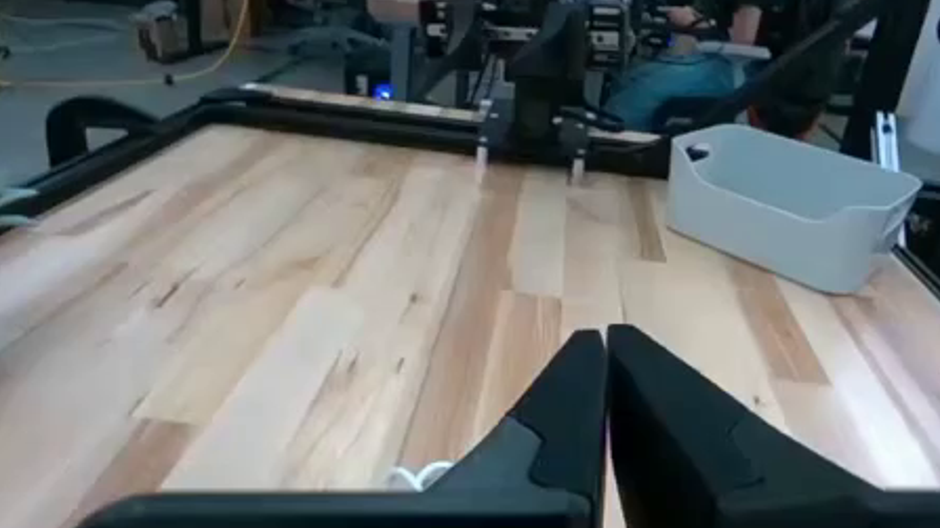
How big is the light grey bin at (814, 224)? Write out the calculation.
True span ≈ 19.1 cm
Edge pixels: (672, 172), (893, 241)
Span in the image = √((893 − 672)² + (241 − 172)²) = 232 px
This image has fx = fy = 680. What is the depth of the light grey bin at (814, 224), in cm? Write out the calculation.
Depth = focal length × true span / span in the image = 680 × 19.1 / 232 = 56.0 cm
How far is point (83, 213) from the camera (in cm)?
52.7
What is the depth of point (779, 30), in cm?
232.7
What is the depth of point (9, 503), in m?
0.282
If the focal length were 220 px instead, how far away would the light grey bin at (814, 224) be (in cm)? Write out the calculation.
Depth = focal length × true span / span in the image = 220 × 19.1 / 232 = 18.1 cm
